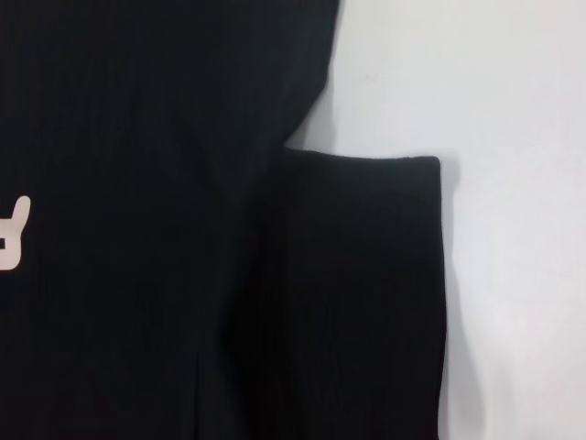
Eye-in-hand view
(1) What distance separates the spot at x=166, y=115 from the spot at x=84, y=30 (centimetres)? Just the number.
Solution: 10.5
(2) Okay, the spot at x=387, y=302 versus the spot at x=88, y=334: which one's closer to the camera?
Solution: spot at x=387, y=302
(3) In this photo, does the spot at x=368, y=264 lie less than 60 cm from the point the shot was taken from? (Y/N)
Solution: Y
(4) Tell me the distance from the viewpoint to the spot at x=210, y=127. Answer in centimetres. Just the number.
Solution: 31.1
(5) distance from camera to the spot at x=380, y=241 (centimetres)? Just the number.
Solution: 25.6
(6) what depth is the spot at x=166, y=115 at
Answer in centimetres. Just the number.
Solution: 32.5
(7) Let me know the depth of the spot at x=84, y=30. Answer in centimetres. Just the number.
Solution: 37.4
